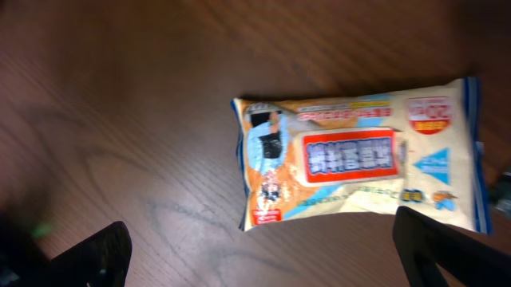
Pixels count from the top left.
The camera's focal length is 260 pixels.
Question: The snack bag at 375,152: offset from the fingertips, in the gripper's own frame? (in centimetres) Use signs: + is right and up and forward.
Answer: [10.7, -3.2, 13.3]

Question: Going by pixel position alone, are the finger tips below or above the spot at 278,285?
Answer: Above.

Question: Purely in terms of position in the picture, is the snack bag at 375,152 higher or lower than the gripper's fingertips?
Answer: Higher.

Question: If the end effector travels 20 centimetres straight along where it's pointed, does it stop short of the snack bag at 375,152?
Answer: No.

